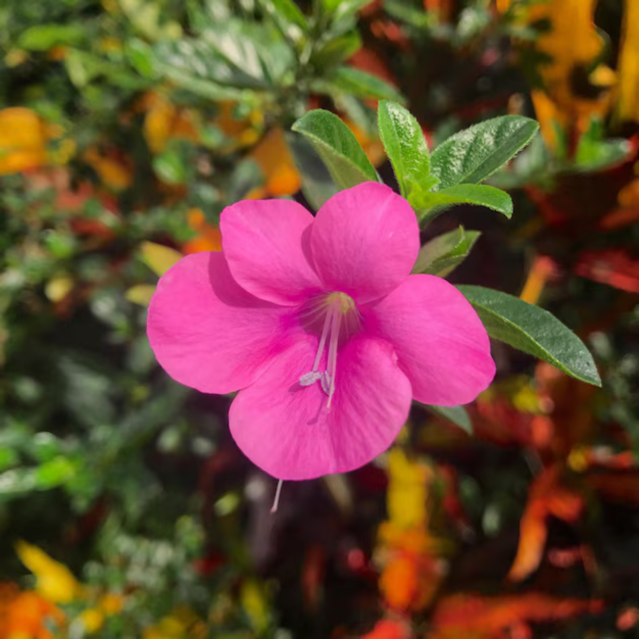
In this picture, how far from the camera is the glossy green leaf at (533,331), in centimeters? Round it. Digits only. 11
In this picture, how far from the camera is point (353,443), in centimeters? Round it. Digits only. 11
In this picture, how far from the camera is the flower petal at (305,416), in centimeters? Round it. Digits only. 11
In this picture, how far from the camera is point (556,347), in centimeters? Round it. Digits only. 11
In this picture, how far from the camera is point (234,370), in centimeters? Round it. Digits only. 12
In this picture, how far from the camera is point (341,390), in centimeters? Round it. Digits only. 11
